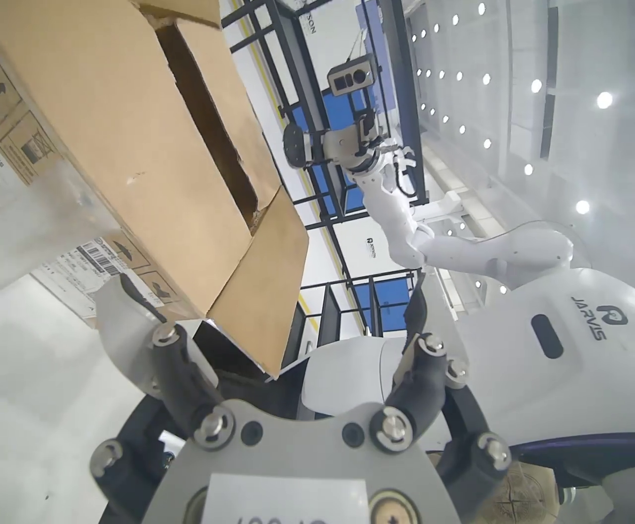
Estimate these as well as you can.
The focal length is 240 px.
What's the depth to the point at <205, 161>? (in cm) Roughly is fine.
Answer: I'd say 23 cm.
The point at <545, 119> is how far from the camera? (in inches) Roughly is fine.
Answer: Its depth is about 132 in.
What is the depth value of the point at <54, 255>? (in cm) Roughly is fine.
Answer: Around 18 cm.
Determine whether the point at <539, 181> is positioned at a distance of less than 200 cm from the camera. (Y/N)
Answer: N
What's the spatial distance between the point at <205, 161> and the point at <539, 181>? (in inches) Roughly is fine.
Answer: Best guess: 231 in.
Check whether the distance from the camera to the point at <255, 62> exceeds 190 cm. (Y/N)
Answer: Y
